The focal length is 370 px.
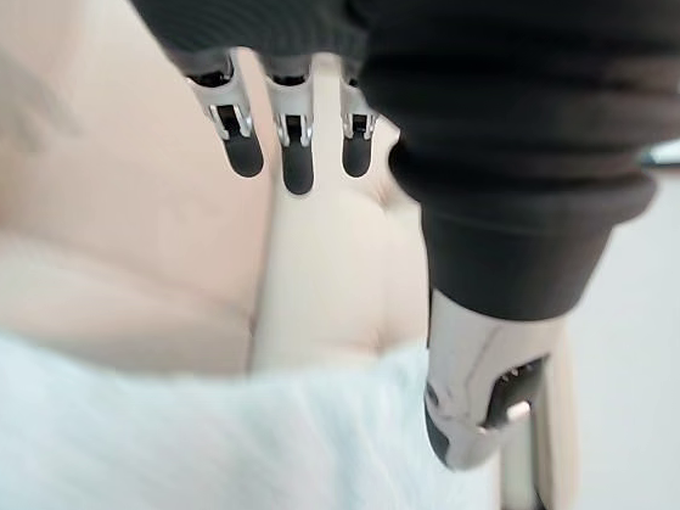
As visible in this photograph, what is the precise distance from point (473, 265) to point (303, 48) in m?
0.049

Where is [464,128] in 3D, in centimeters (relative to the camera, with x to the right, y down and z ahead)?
(1.8, -1.9, 5.4)

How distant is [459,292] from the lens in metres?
0.068

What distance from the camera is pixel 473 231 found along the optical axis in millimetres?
60

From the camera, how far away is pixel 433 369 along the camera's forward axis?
8.3 centimetres

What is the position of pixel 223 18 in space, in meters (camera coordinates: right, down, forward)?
(-0.020, -0.040, 0.065)

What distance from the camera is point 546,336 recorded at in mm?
68

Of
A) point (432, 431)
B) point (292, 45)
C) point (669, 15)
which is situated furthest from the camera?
point (432, 431)

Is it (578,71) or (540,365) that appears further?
(540,365)

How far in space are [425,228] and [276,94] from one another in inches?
4.32

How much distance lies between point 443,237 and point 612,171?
27mm

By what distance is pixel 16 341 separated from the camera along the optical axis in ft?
0.566

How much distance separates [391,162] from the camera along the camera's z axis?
6.9 cm

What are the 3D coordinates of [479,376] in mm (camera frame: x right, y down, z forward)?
(29, 25, 74)

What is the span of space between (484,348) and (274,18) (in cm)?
7.0

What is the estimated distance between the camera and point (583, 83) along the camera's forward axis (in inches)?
1.87

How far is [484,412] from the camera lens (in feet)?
0.263

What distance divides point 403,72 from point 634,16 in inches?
1.15

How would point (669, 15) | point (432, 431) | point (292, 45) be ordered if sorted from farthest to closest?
point (432, 431), point (292, 45), point (669, 15)

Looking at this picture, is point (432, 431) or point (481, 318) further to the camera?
point (432, 431)

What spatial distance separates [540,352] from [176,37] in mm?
94

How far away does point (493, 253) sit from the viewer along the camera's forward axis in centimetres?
6.0

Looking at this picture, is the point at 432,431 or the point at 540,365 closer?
the point at 540,365
